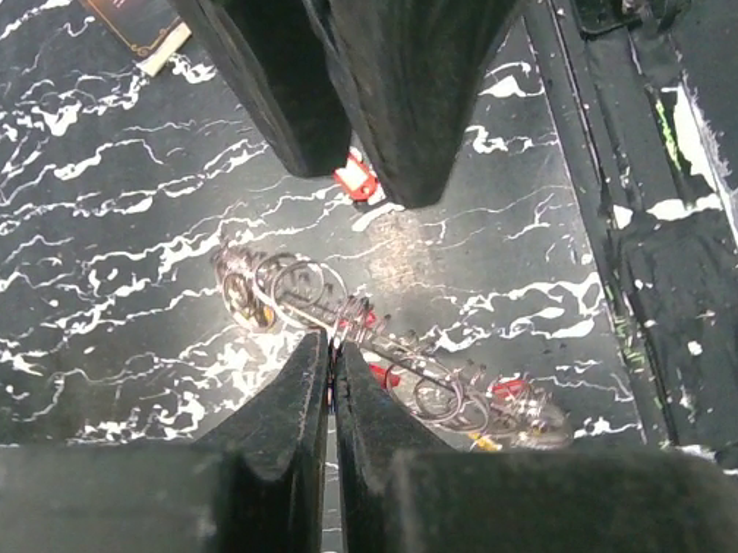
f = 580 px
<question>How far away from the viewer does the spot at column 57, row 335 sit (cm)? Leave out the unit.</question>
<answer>49.5</answer>
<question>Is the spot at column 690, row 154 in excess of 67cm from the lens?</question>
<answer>No</answer>
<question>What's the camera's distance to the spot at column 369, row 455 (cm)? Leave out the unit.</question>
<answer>7.4</answer>
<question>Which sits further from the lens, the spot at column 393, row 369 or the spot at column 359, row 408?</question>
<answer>spot at column 393, row 369</answer>
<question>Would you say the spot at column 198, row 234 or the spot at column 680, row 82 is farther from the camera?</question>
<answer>spot at column 198, row 234</answer>
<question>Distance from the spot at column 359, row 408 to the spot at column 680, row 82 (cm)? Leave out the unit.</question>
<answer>38.9</answer>
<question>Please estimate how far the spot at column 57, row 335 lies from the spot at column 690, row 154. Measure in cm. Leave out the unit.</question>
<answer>51.6</answer>
